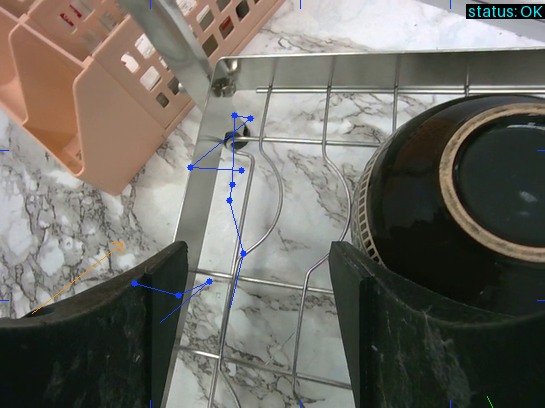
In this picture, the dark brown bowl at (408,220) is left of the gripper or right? right
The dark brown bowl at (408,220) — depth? 12.0 cm
